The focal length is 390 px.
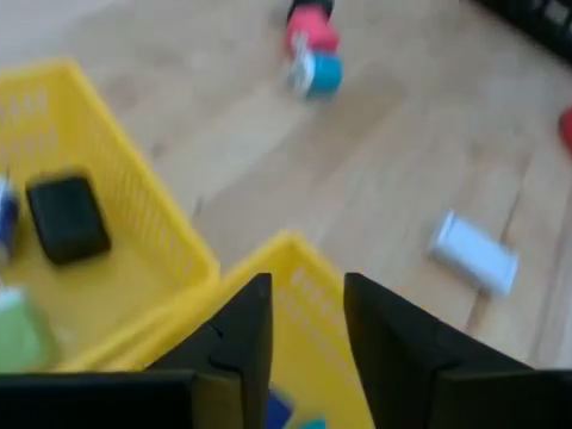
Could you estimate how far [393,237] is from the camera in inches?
11.40

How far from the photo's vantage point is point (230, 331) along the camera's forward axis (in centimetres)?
7.0

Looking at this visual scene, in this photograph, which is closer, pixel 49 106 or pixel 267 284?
pixel 267 284

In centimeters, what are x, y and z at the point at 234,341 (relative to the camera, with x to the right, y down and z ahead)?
(-0.9, 2.2, 6.7)

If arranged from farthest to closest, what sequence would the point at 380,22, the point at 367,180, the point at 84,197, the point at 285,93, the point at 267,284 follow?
the point at 380,22 > the point at 285,93 > the point at 367,180 > the point at 84,197 > the point at 267,284

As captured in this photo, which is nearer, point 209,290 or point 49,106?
point 209,290

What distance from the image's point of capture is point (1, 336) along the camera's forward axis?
0.155 metres

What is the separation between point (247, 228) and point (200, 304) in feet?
0.301

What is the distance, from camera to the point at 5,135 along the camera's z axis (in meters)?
0.207

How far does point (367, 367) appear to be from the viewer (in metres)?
0.088

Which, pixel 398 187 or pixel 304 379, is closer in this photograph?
pixel 304 379

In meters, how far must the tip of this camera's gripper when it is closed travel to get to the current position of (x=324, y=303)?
0.095

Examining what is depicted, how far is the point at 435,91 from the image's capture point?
1.341ft

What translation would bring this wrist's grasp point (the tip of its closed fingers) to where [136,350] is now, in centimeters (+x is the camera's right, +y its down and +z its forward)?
(-6.5, 3.4, 4.0)

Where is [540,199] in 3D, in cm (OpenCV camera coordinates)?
(23.8, -1.4, 36.9)

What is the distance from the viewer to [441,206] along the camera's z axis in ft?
1.058

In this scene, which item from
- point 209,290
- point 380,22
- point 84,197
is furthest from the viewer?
point 380,22

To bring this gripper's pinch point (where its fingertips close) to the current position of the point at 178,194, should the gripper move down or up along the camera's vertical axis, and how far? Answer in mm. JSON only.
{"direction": "up", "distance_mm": 33}

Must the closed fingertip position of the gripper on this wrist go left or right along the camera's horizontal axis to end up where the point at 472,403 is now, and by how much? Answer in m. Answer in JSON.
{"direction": "right", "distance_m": 0.018}

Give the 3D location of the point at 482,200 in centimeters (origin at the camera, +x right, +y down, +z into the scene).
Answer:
(17.0, -1.2, 34.2)

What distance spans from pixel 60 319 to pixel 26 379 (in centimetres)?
18.4

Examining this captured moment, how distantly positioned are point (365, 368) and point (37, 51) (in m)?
0.311

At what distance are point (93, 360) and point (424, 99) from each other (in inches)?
14.63

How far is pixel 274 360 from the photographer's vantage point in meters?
0.215

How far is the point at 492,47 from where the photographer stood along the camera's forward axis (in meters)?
0.502

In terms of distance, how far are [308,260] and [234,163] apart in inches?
4.45

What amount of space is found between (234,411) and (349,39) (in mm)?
417
